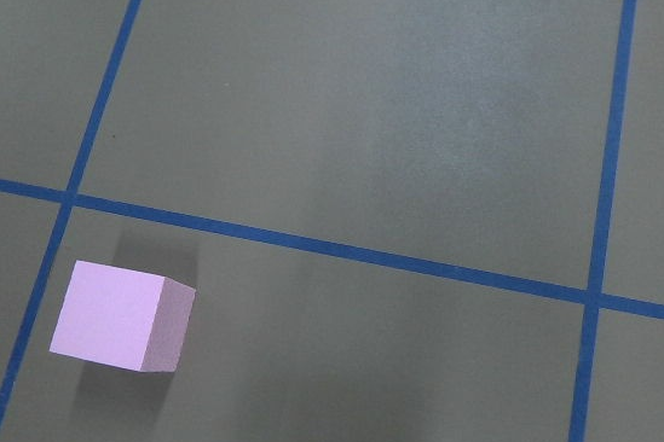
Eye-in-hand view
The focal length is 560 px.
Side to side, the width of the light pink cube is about 3.3 inches.
